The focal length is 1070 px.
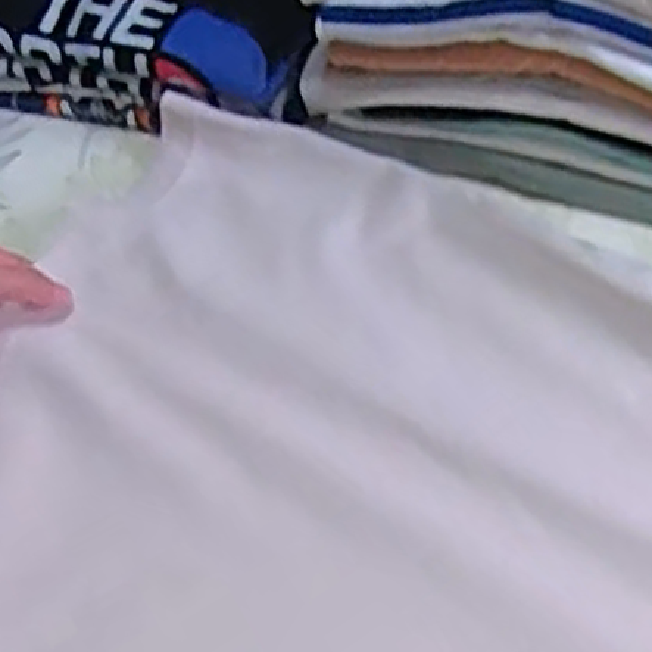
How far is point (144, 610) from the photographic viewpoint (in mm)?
511

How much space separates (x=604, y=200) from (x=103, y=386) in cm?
30.5

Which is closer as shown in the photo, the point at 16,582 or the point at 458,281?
the point at 16,582

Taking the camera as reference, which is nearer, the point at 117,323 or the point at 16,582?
the point at 16,582

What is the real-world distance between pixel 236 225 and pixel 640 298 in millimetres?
245

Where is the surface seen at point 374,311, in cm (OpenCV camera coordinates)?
(2.7, -0.8, 58.8)

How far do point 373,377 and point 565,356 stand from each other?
3.95 inches

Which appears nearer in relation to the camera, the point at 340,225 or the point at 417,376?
the point at 417,376

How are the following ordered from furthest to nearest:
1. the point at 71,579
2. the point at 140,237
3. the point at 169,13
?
1. the point at 169,13
2. the point at 140,237
3. the point at 71,579

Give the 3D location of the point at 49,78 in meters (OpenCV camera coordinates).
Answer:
(-0.185, -0.167, 0.738)

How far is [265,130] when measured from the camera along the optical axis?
680 mm

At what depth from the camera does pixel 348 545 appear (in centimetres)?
50.8

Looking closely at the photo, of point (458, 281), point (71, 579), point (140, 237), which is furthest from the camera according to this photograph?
point (140, 237)

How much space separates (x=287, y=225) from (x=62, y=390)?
0.161 metres

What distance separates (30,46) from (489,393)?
401 mm

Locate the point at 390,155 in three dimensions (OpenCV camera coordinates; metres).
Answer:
(0.041, -0.107, 0.664)

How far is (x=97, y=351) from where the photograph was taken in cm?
59.4

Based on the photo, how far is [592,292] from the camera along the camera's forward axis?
22.05 inches

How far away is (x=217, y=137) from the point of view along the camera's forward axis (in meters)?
0.687

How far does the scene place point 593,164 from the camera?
0.612 metres

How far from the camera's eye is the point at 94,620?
0.512 metres

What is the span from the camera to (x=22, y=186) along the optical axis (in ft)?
2.436

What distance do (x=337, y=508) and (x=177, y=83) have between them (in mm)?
308
